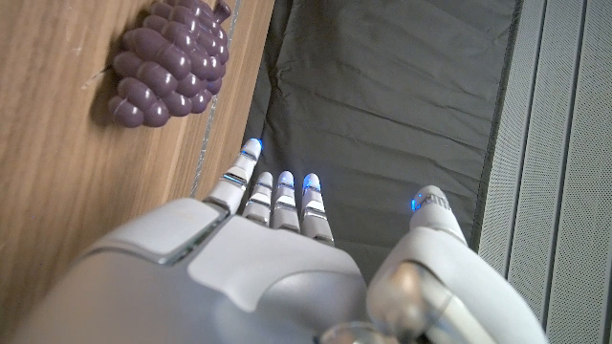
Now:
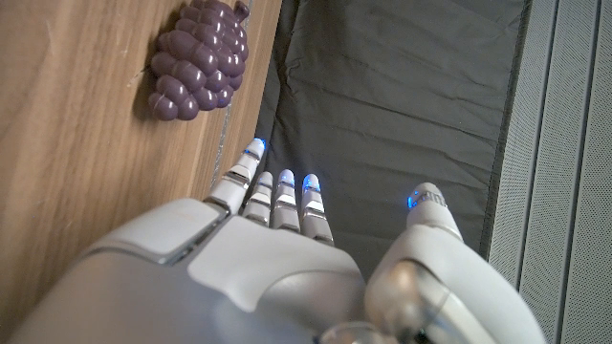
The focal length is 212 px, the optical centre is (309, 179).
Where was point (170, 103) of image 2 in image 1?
[134, 109]
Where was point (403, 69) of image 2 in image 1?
[395, 76]
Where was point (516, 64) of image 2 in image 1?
[505, 75]
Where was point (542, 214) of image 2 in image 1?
[528, 221]
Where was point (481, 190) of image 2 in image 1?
[470, 199]
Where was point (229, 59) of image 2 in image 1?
[205, 62]
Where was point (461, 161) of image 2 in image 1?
[450, 169]
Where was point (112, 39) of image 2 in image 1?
[60, 35]
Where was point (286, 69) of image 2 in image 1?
[277, 71]
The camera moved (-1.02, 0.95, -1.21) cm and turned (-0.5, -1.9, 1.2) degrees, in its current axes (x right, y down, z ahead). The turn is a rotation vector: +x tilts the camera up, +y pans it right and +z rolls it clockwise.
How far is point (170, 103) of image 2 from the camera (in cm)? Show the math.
Same point in image 1: (134, 109)
Lens distortion: small
With the camera's turn undone = (134, 109) rotated by (0.5, 1.9, -1.2) degrees = (144, 112)
Parallax in x = 144 − 170 = -26 px
Pixels from centre = 144 − 309 = -165 px
Depth = (focal length × move right − pixels from centre × move ahead) / parallax = (212 × (-1.02) − (-165) × (-1.21)) / (-26) = (-216.24 − 199.65) / (-26) = -415.89 / (-26) = 16.0 cm
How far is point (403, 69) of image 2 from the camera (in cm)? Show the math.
Same point in image 1: (395, 76)
Lens distortion: small, but non-square pixels can throw off triangulation
Estimated depth ≈ 68.5 cm
